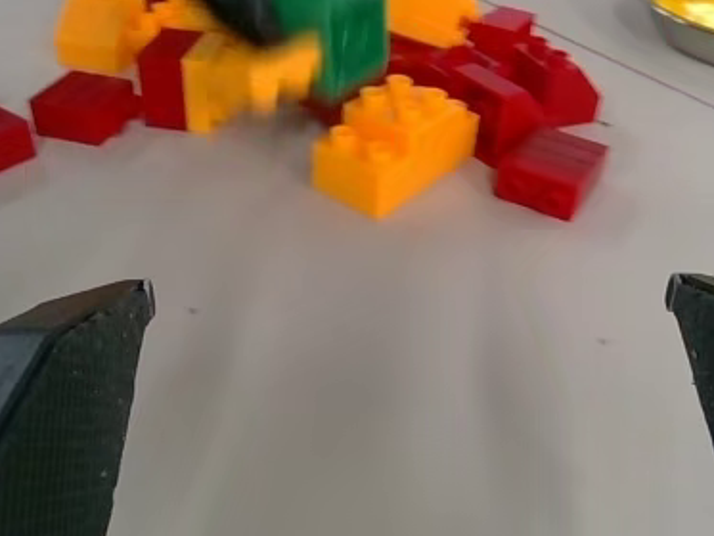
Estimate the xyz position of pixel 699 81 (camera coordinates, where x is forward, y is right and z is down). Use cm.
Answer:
(37.9, 17.5, -9.6)

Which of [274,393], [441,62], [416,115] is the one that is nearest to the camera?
[274,393]

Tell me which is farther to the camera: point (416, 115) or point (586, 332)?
point (416, 115)

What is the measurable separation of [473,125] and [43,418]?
9.53 inches

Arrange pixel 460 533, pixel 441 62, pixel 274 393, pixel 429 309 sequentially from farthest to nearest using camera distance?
pixel 441 62 > pixel 429 309 > pixel 274 393 > pixel 460 533

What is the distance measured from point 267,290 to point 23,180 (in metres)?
0.106

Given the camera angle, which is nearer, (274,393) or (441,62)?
(274,393)

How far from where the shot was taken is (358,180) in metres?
0.262

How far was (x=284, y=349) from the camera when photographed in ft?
0.693

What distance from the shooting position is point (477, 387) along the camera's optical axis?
20.3 cm

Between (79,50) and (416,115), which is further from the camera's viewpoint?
(79,50)

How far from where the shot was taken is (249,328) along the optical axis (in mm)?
217

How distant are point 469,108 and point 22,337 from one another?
9.50 inches

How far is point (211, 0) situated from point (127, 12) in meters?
0.087

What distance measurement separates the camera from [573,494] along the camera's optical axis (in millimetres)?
176

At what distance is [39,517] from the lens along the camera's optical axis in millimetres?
70

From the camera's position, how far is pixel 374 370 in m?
0.206

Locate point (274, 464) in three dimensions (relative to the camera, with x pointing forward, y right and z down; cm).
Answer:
(18.0, -1.9, 4.6)

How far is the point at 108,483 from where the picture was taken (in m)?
0.086

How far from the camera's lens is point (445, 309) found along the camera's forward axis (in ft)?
0.748

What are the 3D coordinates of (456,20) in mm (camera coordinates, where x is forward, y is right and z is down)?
(342, 45, -113)

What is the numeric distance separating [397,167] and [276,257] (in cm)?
5.3
